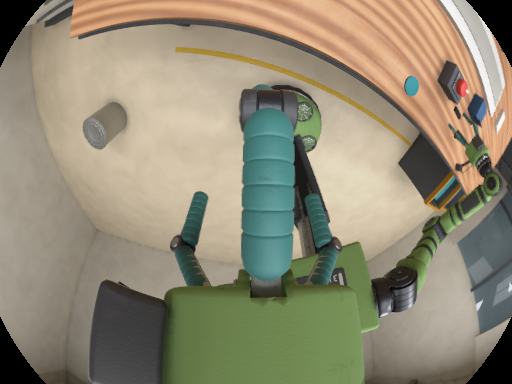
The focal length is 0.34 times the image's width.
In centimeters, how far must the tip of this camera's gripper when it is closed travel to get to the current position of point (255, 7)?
37.8

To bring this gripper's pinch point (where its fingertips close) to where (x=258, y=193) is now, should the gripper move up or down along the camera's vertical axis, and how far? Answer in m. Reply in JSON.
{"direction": "down", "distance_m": 0.017}

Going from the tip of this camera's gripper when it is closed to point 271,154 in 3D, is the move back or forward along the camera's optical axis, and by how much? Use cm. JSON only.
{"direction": "back", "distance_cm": 9.1}

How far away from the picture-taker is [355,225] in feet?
7.98

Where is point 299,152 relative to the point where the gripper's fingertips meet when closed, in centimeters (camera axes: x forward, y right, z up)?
(85.0, 25.7, 21.8)

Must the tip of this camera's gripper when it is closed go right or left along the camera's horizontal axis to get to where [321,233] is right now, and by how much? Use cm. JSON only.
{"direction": "right", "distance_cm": 4.7}

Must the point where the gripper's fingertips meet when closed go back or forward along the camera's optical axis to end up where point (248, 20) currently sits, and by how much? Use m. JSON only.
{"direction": "forward", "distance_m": 0.103}

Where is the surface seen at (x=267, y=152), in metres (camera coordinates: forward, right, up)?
(0.039, 0.003, 0.009)

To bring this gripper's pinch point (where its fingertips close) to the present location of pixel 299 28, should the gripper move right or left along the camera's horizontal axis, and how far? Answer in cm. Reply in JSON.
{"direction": "right", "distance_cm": 9.3}

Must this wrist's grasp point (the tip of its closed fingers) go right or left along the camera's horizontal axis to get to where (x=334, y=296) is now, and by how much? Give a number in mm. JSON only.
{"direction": "right", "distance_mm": 20}

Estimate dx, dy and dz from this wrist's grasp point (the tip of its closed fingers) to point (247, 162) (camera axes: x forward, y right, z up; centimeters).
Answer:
(-8.8, -0.4, -0.9)

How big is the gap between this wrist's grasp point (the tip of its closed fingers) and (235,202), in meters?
1.87

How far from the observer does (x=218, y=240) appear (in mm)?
2694

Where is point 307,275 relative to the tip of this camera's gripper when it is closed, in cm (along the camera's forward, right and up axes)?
(24.5, 12.5, -22.2)

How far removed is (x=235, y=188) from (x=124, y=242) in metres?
3.12

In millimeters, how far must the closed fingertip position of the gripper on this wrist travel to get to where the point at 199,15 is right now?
394

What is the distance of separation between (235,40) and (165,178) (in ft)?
4.90

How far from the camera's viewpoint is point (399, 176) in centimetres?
164.8

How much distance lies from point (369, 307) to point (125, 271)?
393.7 cm

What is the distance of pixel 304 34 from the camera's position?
253mm
